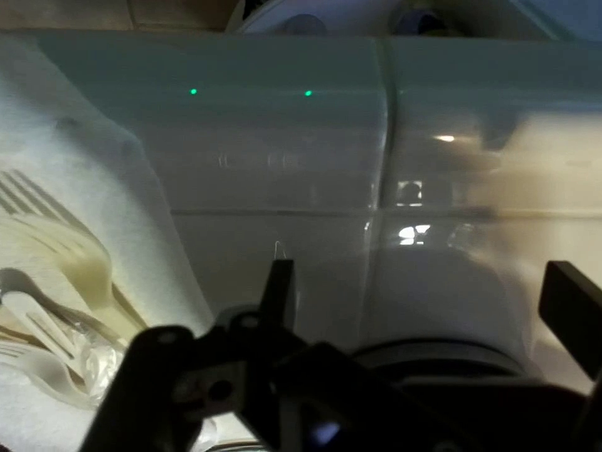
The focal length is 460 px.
The z-distance from the camera to the spot at (533, 88) is 164 mm.
Of the spot at (351, 306) and the spot at (89, 221), nearest the camera position is the spot at (89, 221).
Taking depth into account, the spot at (351, 306) and the spot at (533, 88) are 130 mm apart.
